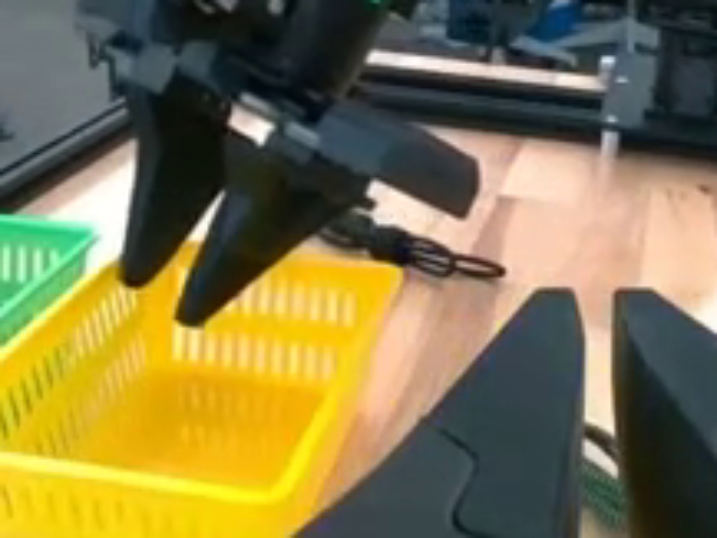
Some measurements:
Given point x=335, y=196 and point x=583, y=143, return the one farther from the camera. Point x=583, y=143
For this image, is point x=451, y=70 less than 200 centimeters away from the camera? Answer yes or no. Yes
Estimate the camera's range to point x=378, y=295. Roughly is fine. 43 centimeters
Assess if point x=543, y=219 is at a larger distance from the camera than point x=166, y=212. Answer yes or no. Yes
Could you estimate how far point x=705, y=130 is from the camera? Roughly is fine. 76 centimeters
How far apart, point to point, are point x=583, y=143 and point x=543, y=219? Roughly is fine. 16 centimeters
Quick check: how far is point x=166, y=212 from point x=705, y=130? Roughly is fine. 49 centimeters
